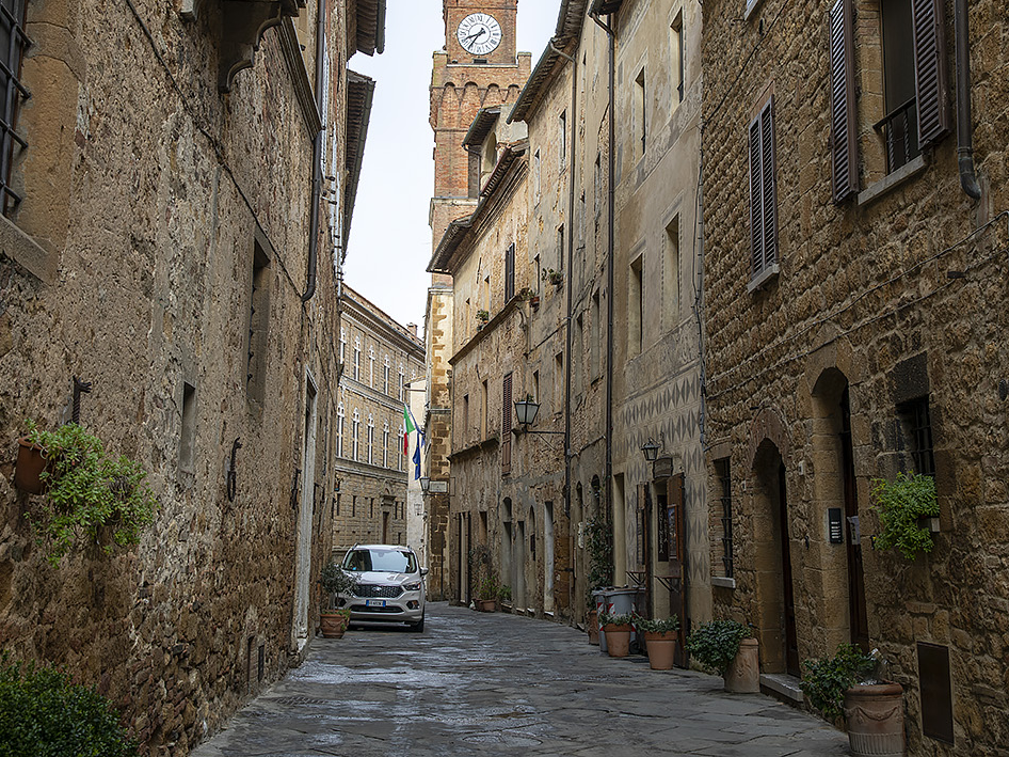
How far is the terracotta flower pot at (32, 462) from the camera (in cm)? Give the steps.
Edge pixels: (32, 442), (28, 492)
Actual size ≈ 18.8 cm
Apparent size = √((32 − 28)² + (492 − 442)²) = 50 px
Focal length ≈ 1210 px
Distance = focal length × actual size ÷ apparent size = 1210 × 18.8 ÷ 50 = 455.0 cm
